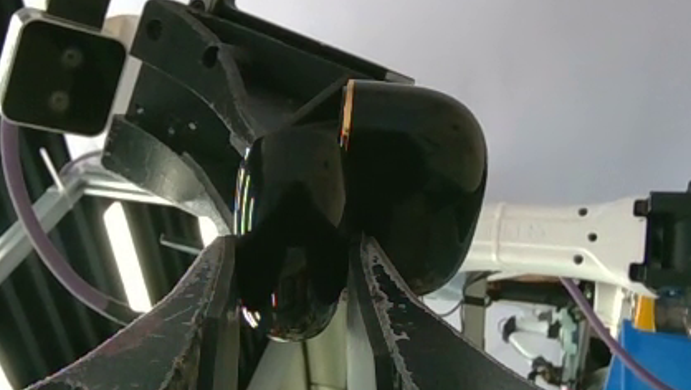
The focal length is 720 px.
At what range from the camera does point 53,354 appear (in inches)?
117.80

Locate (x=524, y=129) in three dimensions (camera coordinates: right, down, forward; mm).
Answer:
(212, -79, 854)

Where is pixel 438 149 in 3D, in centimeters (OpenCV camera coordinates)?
(1.8, -0.9, 13.6)

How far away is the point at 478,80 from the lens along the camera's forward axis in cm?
82.9

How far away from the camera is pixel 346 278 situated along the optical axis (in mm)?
133

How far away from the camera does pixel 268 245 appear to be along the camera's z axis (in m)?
0.125

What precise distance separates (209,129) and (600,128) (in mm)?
669

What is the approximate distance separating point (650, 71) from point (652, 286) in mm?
352

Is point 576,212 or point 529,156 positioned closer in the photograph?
point 576,212

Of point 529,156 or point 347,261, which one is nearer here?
point 347,261

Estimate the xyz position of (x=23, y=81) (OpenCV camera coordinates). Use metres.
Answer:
(-0.122, -0.043, 0.264)

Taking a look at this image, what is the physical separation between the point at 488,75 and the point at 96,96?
61.3cm

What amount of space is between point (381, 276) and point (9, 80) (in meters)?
0.204

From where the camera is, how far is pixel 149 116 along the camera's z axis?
260 millimetres

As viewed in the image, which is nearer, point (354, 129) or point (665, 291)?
point (354, 129)

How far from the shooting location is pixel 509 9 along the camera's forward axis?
2.523 ft

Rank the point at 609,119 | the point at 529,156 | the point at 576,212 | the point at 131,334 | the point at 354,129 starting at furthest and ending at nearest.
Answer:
the point at 529,156 → the point at 609,119 → the point at 576,212 → the point at 354,129 → the point at 131,334

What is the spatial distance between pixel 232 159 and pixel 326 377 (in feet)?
15.586

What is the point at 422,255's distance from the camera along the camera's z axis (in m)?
0.143

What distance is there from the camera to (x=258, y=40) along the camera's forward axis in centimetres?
24.1

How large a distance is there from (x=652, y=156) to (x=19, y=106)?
0.738 meters

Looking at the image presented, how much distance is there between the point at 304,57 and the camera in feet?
0.773

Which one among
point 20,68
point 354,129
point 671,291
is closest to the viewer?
point 354,129
